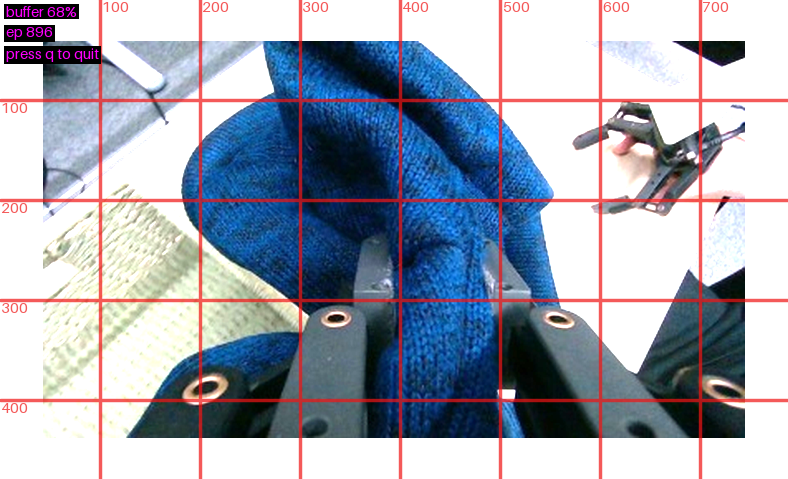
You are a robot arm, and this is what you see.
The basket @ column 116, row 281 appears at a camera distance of 35.1 centimeters.
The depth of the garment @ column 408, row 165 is 9.1 centimeters.
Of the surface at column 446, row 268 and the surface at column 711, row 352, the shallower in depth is the surface at column 446, row 268.
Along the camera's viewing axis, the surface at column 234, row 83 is 46.9 centimeters out.
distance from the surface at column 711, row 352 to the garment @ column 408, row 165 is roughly 55.8 centimeters
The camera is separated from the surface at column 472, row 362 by 7.3 centimeters.
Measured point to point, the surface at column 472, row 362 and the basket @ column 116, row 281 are 40.2 centimeters apart.
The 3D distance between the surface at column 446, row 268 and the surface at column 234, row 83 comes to 49.5 centimeters.
